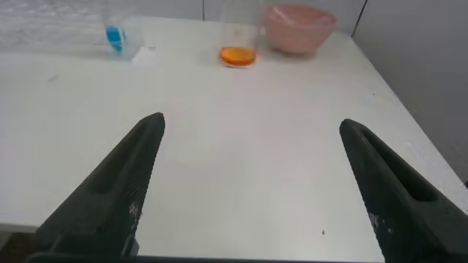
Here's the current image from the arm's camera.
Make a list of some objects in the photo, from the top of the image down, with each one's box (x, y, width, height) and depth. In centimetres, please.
- clear jar with orange lid: [219, 0, 44, 68], 62.6 cm
- clear plastic bottle: [102, 0, 41, 56], 43.6 cm
- pink plastic bowl: [265, 4, 72, 50], 43.8 cm

